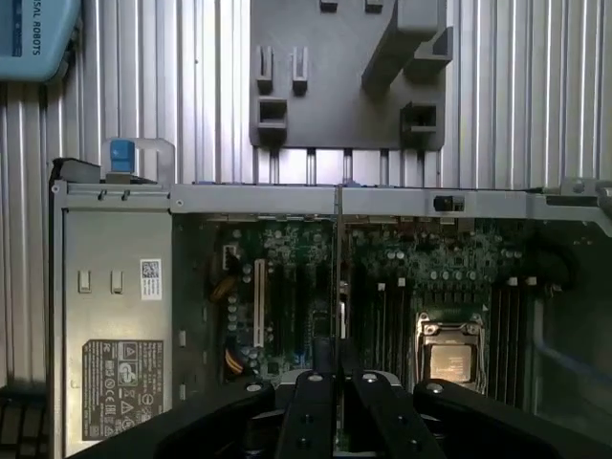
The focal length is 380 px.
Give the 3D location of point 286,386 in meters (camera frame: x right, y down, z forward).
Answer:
(-0.006, 0.045, 0.110)

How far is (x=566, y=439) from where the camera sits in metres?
0.077

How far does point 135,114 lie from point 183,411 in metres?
0.372

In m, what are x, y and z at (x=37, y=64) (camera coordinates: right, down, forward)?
(-0.249, -0.158, 0.346)

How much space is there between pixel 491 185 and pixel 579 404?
223mm

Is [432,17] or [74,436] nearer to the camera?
[74,436]

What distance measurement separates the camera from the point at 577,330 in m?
0.339

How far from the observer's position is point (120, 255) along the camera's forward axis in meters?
0.231

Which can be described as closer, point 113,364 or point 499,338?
point 113,364

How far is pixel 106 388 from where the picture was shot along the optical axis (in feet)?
0.763

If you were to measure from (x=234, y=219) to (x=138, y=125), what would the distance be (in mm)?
147

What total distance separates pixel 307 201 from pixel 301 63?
0.725 ft

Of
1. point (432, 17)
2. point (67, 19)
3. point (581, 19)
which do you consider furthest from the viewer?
point (581, 19)

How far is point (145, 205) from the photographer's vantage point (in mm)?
228

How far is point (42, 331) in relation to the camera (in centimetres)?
38.5

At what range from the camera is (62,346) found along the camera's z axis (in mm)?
230

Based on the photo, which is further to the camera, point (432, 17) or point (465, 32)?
point (465, 32)

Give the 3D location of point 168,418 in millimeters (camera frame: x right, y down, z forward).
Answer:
(-31, 42, 85)

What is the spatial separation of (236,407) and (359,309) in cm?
30.5

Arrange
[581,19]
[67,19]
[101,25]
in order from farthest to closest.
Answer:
[581,19]
[101,25]
[67,19]

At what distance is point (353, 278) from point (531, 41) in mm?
326

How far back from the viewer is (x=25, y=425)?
369 mm

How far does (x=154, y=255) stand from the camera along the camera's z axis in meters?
0.232
